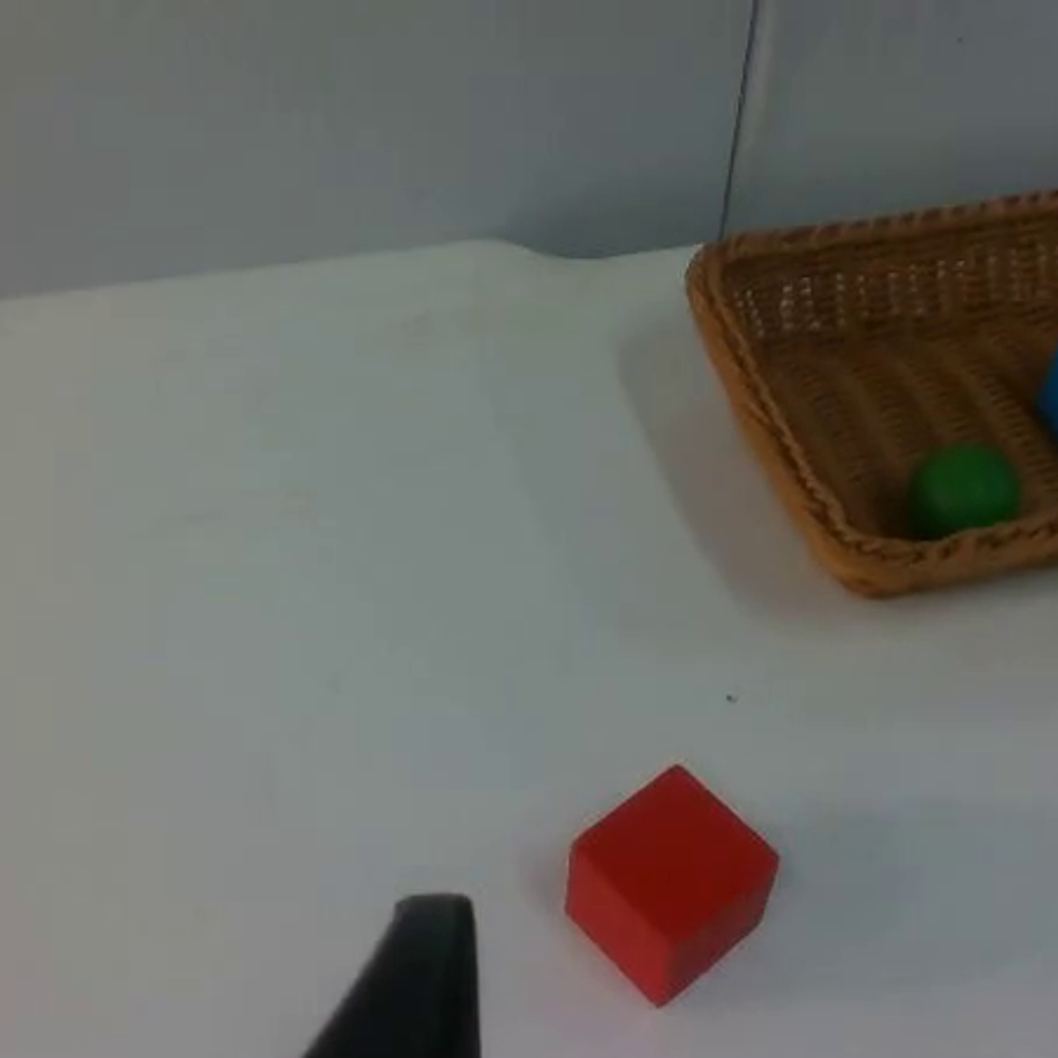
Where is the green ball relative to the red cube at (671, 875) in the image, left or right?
right
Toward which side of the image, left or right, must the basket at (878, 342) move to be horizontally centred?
left
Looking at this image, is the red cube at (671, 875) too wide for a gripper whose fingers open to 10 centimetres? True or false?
false
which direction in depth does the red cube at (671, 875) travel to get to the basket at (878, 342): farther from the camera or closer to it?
farther
